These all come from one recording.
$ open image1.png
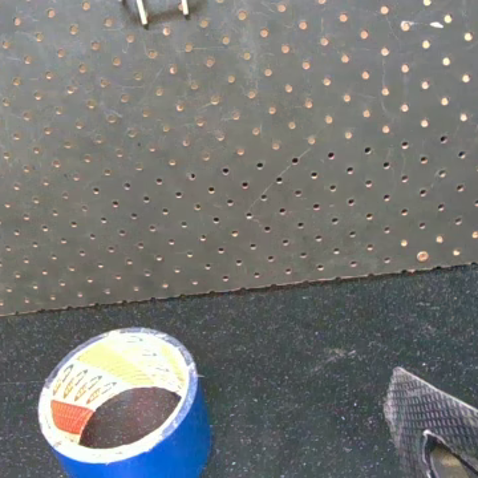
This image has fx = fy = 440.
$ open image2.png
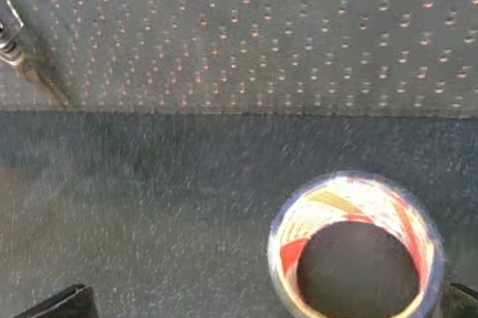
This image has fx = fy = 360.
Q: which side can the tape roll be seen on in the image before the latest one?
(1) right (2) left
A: (2) left
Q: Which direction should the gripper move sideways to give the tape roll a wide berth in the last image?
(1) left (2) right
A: (1) left
